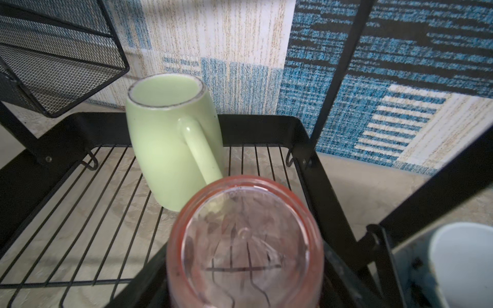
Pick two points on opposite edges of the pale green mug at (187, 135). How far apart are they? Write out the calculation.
Actual span ≈ 7.2 cm
Edge pixels: (134, 153), (219, 125)
Span in the image = √((219 − 134)² + (153 − 125)²) = 89 px
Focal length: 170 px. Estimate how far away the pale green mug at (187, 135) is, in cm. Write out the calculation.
Distance from the camera = focal length × actual span ÷ span in the image = 170 × 7.2 ÷ 89 = 13.8 cm
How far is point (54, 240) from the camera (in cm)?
17.1
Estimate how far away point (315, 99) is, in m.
0.265
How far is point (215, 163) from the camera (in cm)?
13.4
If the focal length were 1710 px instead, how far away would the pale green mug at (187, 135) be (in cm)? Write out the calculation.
Distance from the camera = focal length × actual span ÷ span in the image = 1710 × 7.2 ÷ 89 = 138.3 cm
